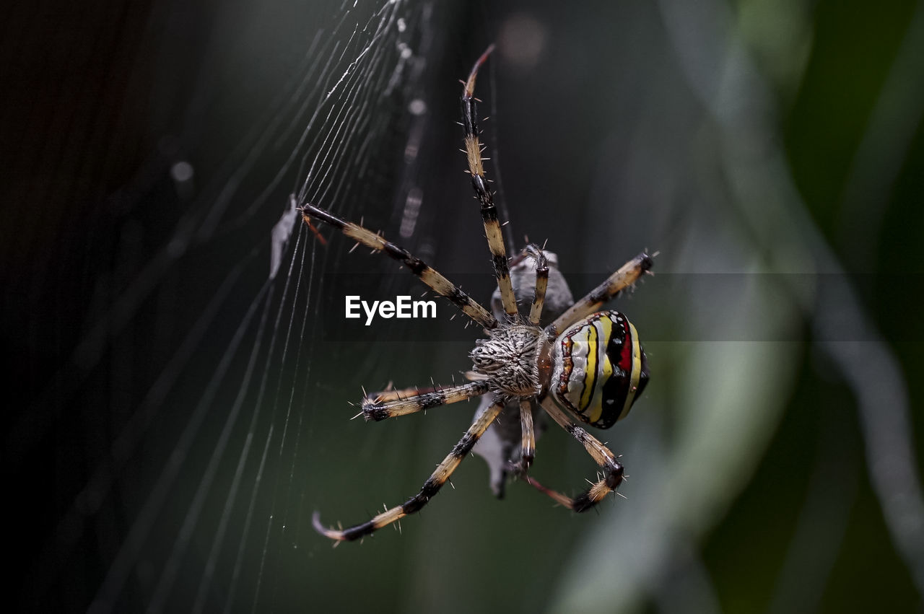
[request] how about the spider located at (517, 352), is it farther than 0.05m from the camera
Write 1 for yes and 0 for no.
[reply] 1
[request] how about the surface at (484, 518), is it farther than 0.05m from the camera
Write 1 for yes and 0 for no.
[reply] 1
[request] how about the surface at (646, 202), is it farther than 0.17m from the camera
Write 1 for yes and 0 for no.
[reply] 0
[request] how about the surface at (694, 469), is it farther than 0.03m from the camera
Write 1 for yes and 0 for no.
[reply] 1
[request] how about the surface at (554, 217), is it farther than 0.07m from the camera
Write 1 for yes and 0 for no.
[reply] 1
